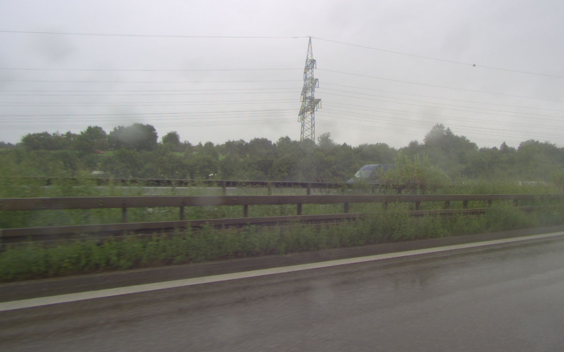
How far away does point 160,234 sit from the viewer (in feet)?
19.0

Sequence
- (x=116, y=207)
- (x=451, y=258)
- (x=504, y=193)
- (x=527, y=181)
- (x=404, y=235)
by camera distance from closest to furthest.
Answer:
(x=116, y=207), (x=404, y=235), (x=451, y=258), (x=504, y=193), (x=527, y=181)

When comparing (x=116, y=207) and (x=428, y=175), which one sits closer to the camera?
(x=116, y=207)

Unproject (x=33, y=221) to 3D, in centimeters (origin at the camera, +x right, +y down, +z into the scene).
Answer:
(-419, 74, 592)

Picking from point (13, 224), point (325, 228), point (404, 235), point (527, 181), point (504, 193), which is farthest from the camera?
point (527, 181)

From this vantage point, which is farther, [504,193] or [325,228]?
[504,193]

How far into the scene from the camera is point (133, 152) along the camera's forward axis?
80.1 meters

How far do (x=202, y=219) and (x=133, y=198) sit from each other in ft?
3.97

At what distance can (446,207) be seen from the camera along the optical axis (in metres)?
9.73

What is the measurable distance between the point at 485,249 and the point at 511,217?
1516 millimetres

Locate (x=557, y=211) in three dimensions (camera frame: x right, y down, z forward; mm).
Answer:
(10370, 1284, 12576)

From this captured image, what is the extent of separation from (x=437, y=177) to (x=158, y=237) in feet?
32.6

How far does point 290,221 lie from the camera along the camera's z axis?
711cm

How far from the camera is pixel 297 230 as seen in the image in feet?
23.2

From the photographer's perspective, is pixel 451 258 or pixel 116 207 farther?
pixel 451 258

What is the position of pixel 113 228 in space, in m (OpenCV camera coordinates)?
(-2.71, 0.82, 5.61)

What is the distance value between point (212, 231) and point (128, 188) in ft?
8.40

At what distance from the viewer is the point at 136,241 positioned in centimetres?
567

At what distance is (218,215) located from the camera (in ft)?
24.9

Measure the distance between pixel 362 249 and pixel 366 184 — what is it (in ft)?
13.0

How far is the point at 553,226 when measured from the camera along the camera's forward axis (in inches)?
482

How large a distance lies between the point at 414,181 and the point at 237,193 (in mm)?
7083

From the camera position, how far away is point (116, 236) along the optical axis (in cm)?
559
